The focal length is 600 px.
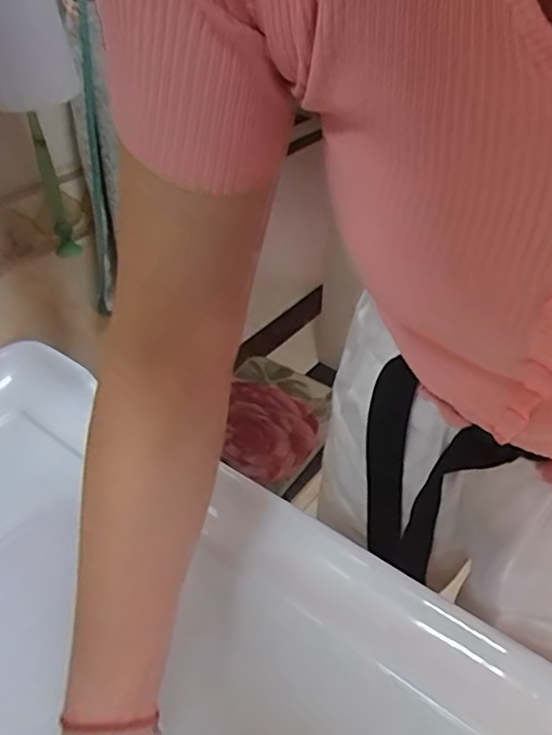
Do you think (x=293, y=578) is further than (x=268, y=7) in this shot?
Yes

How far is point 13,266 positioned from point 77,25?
22.2cm

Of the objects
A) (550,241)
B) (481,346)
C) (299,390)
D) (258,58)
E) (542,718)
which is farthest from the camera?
(299,390)

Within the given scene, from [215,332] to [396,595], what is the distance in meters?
0.267

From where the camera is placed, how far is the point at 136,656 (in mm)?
335

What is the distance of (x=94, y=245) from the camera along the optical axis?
2.205 feet

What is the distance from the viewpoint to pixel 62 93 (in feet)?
1.672

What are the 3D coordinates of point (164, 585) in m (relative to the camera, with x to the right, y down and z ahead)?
(-0.066, 0.130, 0.350)

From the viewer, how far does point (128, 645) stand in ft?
1.093

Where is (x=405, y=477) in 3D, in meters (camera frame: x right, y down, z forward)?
(0.105, 0.090, 0.480)

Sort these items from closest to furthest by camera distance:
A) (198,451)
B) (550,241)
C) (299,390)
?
(550,241), (198,451), (299,390)

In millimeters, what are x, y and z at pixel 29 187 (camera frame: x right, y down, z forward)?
(-231, -169, 578)

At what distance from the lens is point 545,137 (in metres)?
0.190

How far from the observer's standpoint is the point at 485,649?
44.0cm

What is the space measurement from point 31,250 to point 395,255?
0.468 meters

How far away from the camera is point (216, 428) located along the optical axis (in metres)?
0.368

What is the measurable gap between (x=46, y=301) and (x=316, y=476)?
0.929m

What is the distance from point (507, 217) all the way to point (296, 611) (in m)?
0.353

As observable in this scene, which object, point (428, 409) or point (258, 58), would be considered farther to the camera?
point (428, 409)

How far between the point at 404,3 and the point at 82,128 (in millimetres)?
454

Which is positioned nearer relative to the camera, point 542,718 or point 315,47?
point 315,47

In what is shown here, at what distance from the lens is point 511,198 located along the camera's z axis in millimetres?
209

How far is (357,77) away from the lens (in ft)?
0.704
